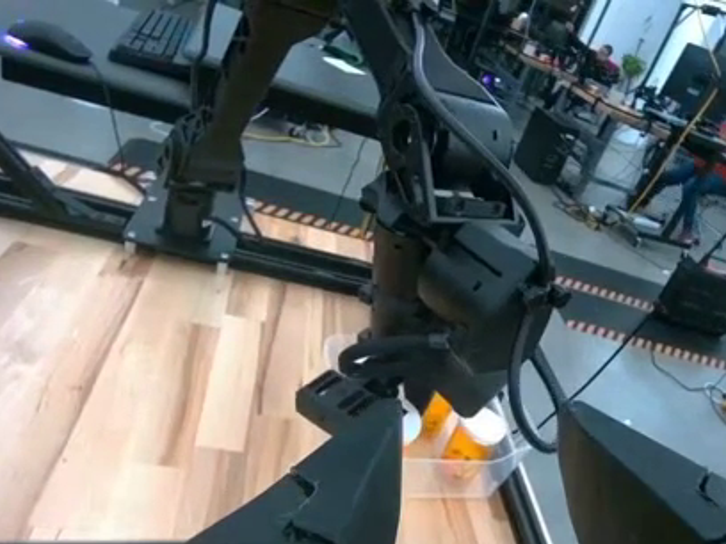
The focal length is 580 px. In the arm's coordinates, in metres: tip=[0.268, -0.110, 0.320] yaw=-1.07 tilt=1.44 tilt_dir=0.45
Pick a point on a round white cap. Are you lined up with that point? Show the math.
Round white cap: pixel (492, 427)
Spot straight below the gripper: below the picture
Offset right in the picture ≈ 0.144 m
Offset up in the picture ≈ 0.347 m
Picture right, in the arm's axes = (cos(yaw), sin(yaw)) = (cos(-1.07), sin(-1.07)) = (0.480, -0.877)
Picture up, in the arm's axes = (-sin(yaw), cos(yaw)) = (0.877, 0.480)
Move = offset right × picture right + offset up × picture up = 0.144 × (0.480, -0.877) + 0.347 × (0.877, 0.480) = (0.373, 0.040) m
New position = tip + move = (0.268, -0.110) + (0.373, 0.040) = (0.641, -0.070) m
Distance to move = √(0.373² + 0.040²) = 0.375 m
Lined up (within 0.02 m)? 0.375 ≥ 0.02, so no
